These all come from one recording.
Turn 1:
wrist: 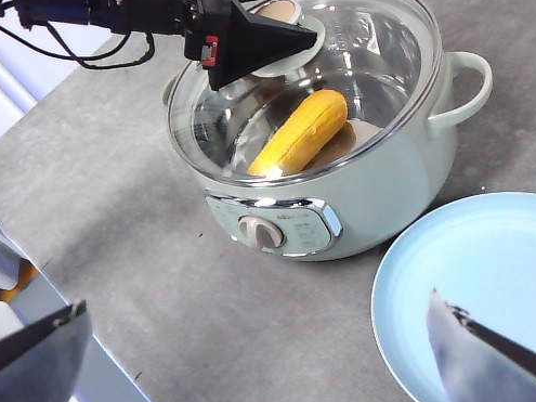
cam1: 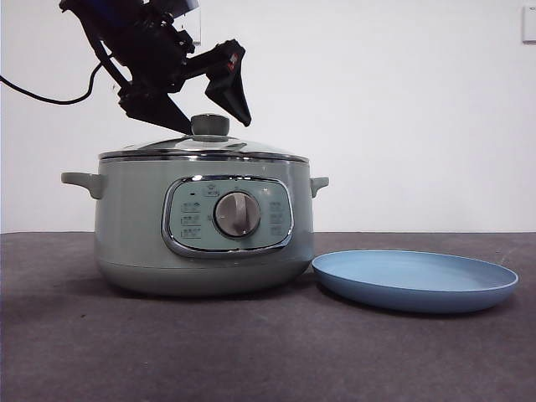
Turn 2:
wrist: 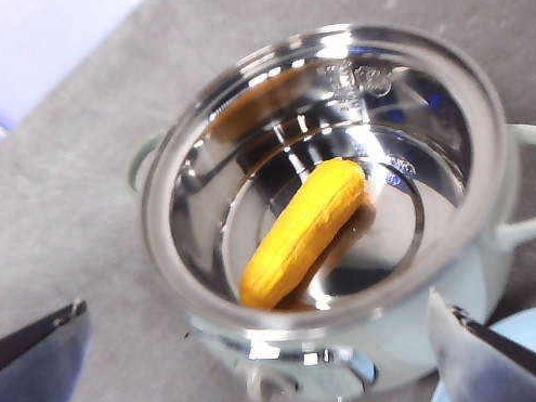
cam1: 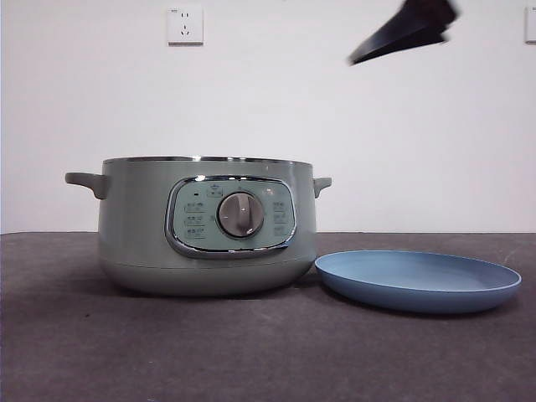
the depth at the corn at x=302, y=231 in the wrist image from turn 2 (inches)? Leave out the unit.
13.4
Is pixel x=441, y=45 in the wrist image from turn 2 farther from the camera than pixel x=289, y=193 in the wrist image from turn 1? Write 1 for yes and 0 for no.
0
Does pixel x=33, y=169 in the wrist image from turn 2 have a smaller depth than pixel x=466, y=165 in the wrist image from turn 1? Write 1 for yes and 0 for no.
0
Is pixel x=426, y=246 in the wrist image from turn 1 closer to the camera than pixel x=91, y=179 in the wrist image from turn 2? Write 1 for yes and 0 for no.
1
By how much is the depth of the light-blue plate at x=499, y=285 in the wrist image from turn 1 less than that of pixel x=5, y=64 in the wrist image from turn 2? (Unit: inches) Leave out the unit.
33.6
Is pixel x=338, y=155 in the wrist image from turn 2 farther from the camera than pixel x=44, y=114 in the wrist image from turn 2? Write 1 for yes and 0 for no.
0
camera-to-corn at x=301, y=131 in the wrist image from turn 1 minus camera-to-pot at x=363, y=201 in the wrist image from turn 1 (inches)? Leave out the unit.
2.8
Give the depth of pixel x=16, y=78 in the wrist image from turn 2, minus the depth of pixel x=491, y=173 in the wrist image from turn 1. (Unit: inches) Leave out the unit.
32.3
